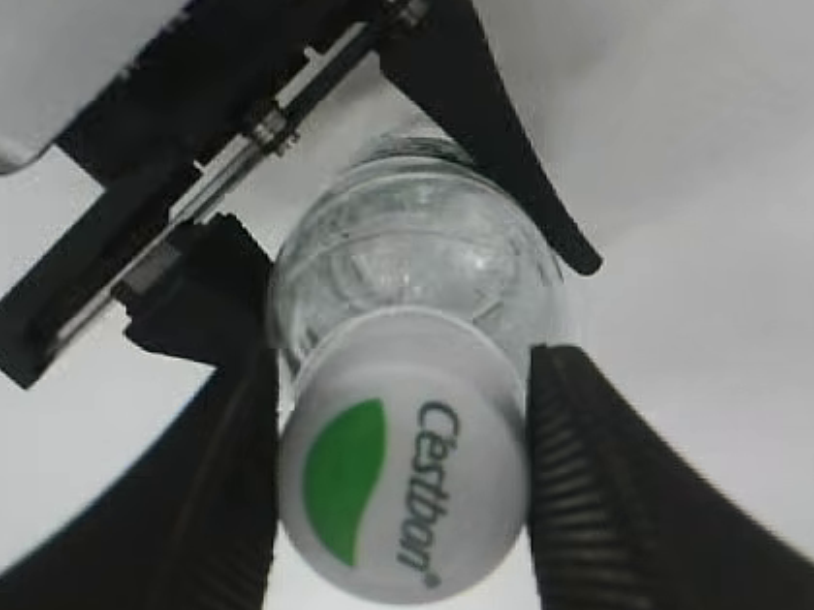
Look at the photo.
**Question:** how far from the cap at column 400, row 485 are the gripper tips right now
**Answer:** 0.3 inches

